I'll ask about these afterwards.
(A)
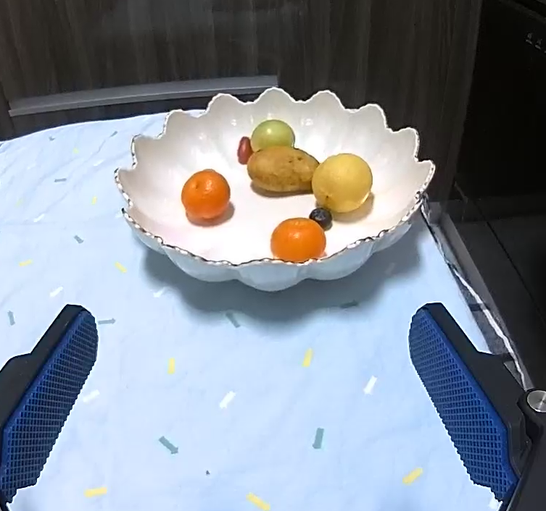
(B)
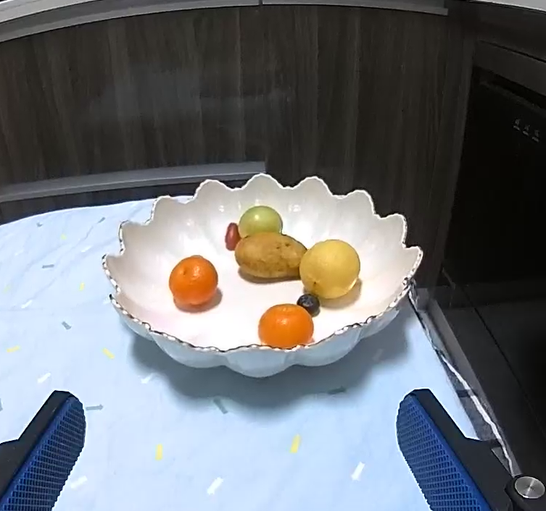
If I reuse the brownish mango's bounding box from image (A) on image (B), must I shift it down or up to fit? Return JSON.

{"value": "down"}

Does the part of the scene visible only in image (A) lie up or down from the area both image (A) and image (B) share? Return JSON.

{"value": "down"}

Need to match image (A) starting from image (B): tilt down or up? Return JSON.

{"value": "down"}

